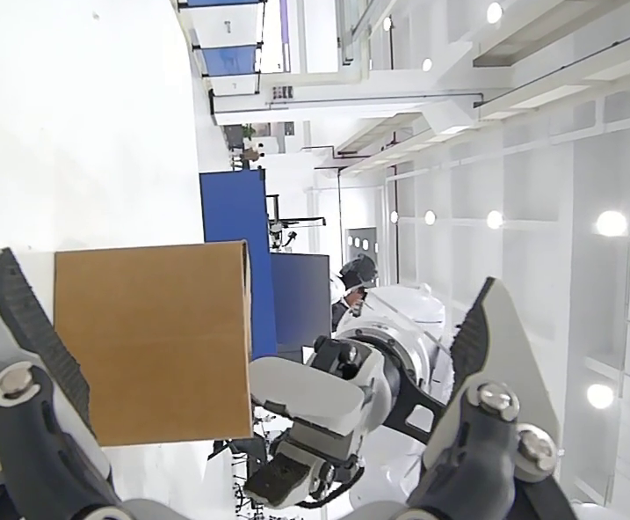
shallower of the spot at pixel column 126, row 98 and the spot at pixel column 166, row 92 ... spot at pixel column 126, row 98
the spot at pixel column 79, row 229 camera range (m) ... 0.2
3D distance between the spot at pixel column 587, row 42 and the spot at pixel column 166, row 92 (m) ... 5.8
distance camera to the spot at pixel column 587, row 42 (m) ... 4.8
